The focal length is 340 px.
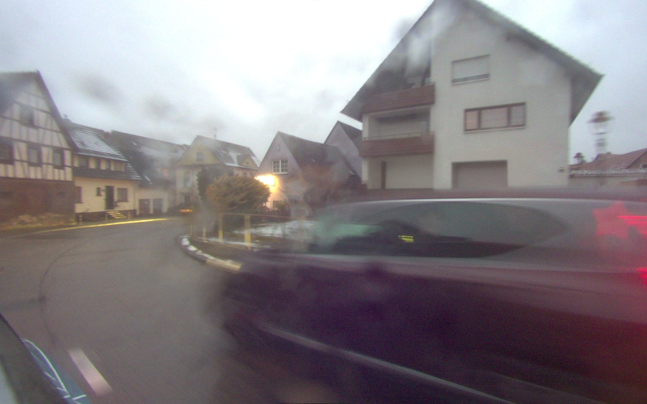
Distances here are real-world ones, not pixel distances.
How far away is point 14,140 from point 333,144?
26.2 m

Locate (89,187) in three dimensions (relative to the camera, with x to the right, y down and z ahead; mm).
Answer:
(-20280, -1183, 29742)

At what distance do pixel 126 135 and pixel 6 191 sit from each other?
1197 inches

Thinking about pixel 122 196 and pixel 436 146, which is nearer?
pixel 436 146

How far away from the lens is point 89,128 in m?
34.6

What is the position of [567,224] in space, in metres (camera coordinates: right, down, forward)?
(1.34, 0.12, 1.81)

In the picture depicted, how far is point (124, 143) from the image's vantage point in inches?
1745

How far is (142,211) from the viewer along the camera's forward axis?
37437 millimetres

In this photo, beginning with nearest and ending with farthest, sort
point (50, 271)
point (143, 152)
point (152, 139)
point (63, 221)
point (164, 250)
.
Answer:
point (50, 271) < point (164, 250) < point (63, 221) < point (143, 152) < point (152, 139)

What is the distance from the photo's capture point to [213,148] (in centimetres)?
4801

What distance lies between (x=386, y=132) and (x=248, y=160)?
33.4m

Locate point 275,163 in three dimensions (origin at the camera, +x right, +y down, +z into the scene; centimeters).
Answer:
(-365, -316, 2883)

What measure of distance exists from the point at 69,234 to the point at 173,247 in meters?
8.22

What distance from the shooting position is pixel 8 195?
60.4 ft

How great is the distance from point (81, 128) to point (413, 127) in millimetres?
32084

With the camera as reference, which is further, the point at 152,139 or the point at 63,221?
the point at 152,139

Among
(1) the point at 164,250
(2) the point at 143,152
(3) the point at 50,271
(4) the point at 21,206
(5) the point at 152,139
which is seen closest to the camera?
(3) the point at 50,271

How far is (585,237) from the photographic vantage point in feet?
5.67

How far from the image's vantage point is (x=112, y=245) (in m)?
13.4

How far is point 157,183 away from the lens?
3988 centimetres

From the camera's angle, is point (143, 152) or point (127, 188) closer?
point (127, 188)

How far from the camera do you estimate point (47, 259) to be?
9765 millimetres

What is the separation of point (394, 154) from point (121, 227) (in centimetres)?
1982
